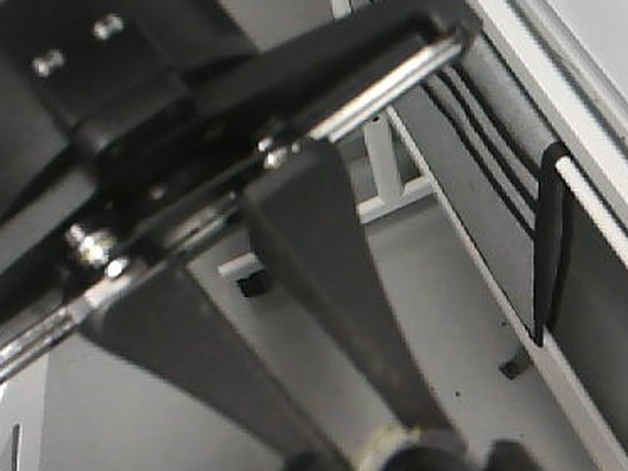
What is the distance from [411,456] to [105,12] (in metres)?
0.093

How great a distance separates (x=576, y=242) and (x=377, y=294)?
414 millimetres

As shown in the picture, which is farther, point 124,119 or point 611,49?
point 611,49

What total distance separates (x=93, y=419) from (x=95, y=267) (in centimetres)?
124.3

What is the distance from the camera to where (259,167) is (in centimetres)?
16.9

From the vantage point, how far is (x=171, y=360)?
0.159m

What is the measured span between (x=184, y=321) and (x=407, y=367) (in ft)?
0.149

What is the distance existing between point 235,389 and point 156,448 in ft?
3.868

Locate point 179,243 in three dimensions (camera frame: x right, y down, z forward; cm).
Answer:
(-2.5, 0.2, 16.2)

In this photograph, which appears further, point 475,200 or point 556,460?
point 556,460

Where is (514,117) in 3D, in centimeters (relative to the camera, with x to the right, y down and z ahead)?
(12.9, -7.7, 53.0)

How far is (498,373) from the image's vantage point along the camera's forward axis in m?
1.213

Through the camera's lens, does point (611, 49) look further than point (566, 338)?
No

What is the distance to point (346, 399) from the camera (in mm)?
1248

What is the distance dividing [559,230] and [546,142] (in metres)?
0.087

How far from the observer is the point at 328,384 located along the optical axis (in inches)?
49.93

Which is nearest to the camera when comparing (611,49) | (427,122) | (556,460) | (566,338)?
(611,49)

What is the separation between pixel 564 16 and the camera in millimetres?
397

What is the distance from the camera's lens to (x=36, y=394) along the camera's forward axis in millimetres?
514

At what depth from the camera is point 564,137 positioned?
45.2cm

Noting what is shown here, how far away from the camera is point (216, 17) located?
0.536 feet

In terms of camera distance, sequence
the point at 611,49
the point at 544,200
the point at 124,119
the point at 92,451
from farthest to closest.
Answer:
1. the point at 92,451
2. the point at 544,200
3. the point at 611,49
4. the point at 124,119

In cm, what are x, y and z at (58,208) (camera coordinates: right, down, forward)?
(-4.5, -0.5, 15.3)
